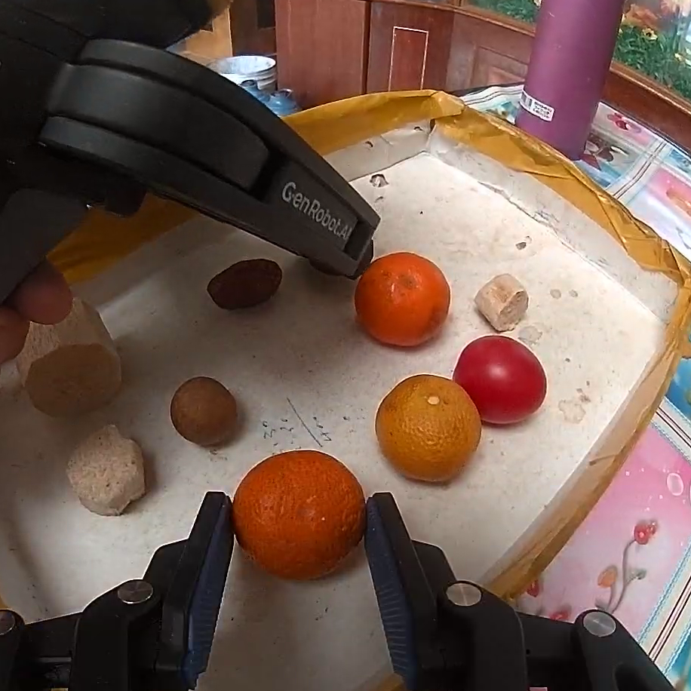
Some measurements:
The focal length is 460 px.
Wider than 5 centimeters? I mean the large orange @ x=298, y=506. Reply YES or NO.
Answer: NO.
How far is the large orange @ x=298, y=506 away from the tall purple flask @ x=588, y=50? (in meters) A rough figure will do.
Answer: That's roughly 0.35 meters.
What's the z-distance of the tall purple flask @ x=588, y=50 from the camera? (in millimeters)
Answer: Maybe 213 millimeters.
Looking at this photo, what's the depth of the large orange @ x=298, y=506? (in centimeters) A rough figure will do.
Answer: That's 11 centimeters.
